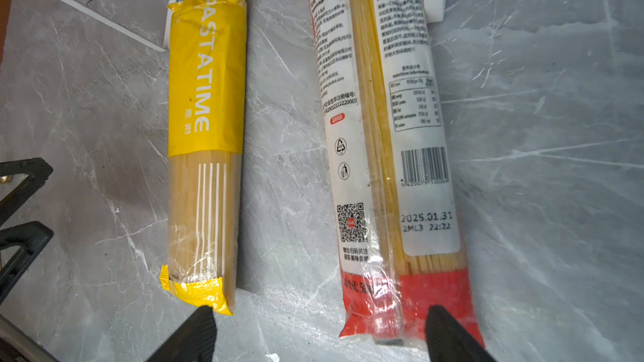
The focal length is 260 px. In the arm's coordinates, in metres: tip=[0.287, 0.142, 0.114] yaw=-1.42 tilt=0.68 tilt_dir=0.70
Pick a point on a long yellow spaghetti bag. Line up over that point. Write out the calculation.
Long yellow spaghetti bag: at (401, 244)
Spot straight below the gripper: (370, 273)
Error right in the picture ≈ 0.018 m
Error up in the picture ≈ 0.018 m
Picture right, in the arm's axes = (cos(yaw), sin(yaw)) = (cos(-1.42), sin(-1.42)) = (0.150, -0.989)
Picture up, in the arm's axes = (-sin(yaw), cos(yaw)) = (0.989, 0.150)
Move = error right × picture right + error up × picture up = 0.018 × (0.150, -0.989) + 0.018 × (0.989, 0.150) = (0.021, -0.015) m
Target = tip + move = (0.287, 0.142) + (0.021, -0.015) = (0.308, 0.127) m
Length of the move = √(0.021² + (-0.015)²) = 0.026 m
Lined up already (within 0.02 m)? 0.026 ≥ 0.02, so no
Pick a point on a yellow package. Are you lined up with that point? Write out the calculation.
Yellow package: at (208, 21)
Spot straight below the gripper: (370, 273)
Error right in the picture ≈ -0.149 m
Error up in the picture ≈ 0.195 m
Picture right, in the arm's axes = (cos(yaw), sin(yaw)) = (cos(-1.42), sin(-1.42)) = (0.150, -0.989)
Picture up, in the arm's axes = (-sin(yaw), cos(yaw)) = (0.989, 0.150)
Move = error right × picture right + error up × picture up = -0.149 × (0.150, -0.989) + 0.195 × (0.989, 0.150) = (0.171, 0.177) m
Target = tip + move = (0.287, 0.142) + (0.171, 0.177) = (0.458, 0.319) m
Length of the move = √(0.171² + 0.177²) = 0.246 m
Lined up (within 0.02 m)? 0.246 ≥ 0.02, so no
